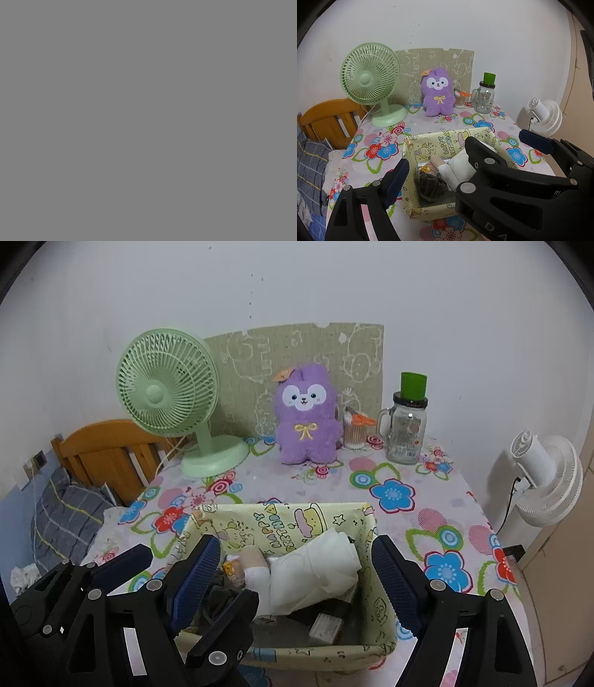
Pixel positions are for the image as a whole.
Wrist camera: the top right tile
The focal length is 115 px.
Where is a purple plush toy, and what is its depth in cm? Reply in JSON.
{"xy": [438, 93], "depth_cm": 44.2}
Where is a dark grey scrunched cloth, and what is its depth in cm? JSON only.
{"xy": [431, 186], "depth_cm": 18.1}
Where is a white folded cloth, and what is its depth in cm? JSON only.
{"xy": [460, 165], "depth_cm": 21.5}
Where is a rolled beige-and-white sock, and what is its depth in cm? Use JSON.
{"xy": [441, 165], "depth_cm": 22.7}
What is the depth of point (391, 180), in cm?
7.7
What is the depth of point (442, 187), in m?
0.183
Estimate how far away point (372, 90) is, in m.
0.284
